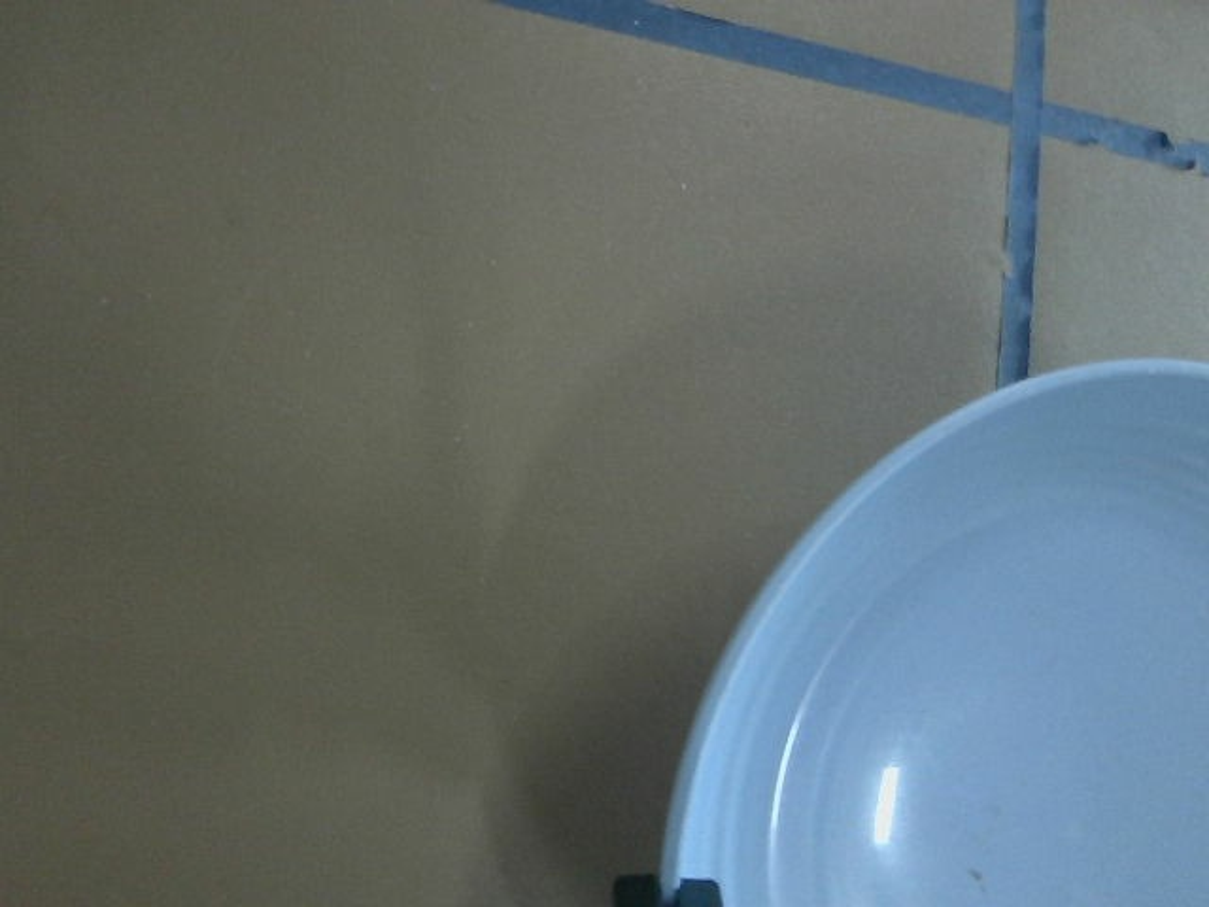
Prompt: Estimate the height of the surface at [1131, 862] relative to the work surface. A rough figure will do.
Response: 3 centimetres.

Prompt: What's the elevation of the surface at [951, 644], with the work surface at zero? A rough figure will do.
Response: 3 centimetres.

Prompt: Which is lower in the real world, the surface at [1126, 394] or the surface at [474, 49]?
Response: The surface at [474, 49].

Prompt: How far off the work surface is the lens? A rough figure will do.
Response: 20 centimetres.

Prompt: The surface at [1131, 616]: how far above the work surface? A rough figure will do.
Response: 3 centimetres.

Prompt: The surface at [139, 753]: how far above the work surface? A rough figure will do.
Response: 0 centimetres.

